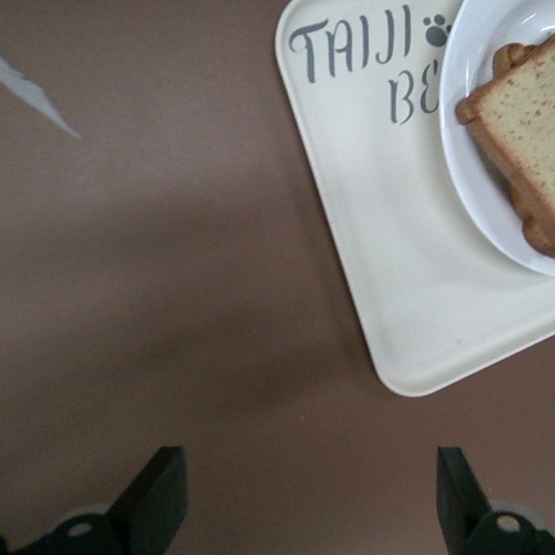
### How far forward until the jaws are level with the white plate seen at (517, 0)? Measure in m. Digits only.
0.165

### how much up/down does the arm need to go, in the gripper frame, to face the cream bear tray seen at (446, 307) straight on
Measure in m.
up 0.023

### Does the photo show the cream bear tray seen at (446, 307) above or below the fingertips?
above

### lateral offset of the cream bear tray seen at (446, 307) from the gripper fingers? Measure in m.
right 0.082

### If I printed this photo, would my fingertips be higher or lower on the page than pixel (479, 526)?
higher

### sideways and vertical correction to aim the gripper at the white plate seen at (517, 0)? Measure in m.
right 0.119, up 0.221

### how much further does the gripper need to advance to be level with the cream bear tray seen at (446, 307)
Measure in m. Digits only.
0.188

